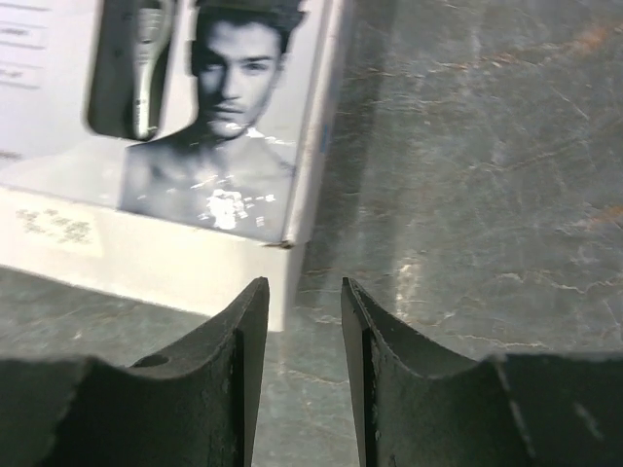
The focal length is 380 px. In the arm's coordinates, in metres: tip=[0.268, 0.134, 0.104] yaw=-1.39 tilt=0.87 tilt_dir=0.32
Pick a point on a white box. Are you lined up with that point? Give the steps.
White box: pixel (169, 219)
Where the gripper would land, going straight down: (330, 266)
Error right in the image ≈ -0.075 m
Error up in the image ≈ 0.029 m
Image right, in the arm's axes = (cos(yaw), sin(yaw)) = (cos(-1.39), sin(-1.39)) = (0.180, -0.984)
Image up, in the arm's axes = (-sin(yaw), cos(yaw)) = (0.984, 0.180)
Move = error right × image right + error up × image up = -0.075 × (0.180, -0.984) + 0.029 × (0.984, 0.180) = (0.015, 0.079) m
New position = tip + move = (0.268, 0.134) + (0.015, 0.079) = (0.283, 0.213) m
Length of the move = √(0.015² + 0.079²) = 0.080 m
Lined up (within 0.02 m)? 0.080 ≥ 0.02, so no
